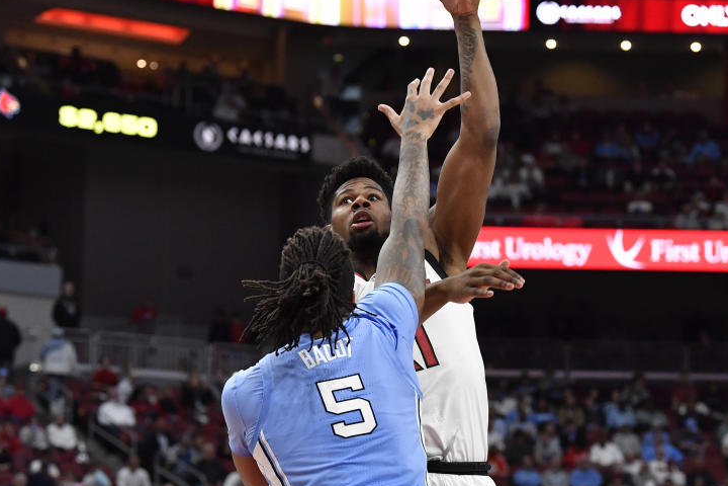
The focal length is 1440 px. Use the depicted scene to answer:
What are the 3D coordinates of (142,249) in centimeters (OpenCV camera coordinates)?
(-498, 15, 3251)

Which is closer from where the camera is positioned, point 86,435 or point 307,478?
point 307,478

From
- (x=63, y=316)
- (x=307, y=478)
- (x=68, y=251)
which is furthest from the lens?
(x=68, y=251)

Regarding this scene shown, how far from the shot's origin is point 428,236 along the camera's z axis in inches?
196

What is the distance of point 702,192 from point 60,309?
1259 centimetres

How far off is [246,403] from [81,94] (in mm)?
25000

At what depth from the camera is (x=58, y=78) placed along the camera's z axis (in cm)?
2859

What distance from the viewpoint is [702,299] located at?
31898mm

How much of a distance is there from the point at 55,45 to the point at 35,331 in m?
8.98

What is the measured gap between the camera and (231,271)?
33372mm

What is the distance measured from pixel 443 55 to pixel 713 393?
1309cm

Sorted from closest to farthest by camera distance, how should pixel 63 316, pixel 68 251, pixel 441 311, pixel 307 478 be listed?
1. pixel 307 478
2. pixel 441 311
3. pixel 63 316
4. pixel 68 251

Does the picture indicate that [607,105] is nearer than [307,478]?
No

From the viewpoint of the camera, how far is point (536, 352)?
26917 millimetres

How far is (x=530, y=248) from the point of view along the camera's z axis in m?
27.3

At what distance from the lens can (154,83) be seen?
29915 mm

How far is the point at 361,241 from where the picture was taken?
4747 millimetres

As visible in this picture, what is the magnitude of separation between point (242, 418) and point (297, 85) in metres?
30.4

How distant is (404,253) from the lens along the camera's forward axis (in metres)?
4.16

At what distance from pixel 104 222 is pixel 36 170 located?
72.5 inches

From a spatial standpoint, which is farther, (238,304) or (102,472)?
(238,304)

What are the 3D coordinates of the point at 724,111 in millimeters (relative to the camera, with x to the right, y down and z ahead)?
(8591, -3120, 34281)

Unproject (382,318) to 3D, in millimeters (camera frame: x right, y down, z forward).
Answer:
(52, 207, 3979)
